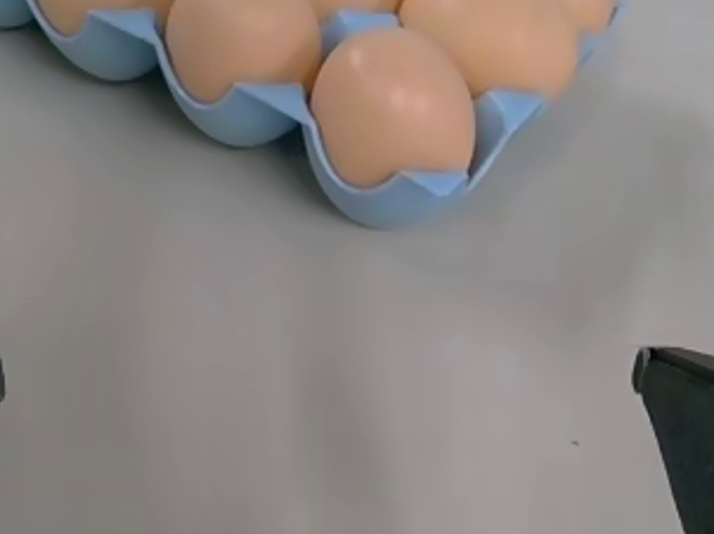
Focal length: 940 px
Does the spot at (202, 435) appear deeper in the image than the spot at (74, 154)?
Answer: Nope
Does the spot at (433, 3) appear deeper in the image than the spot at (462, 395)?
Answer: Yep
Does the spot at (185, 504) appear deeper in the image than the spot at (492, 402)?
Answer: Nope
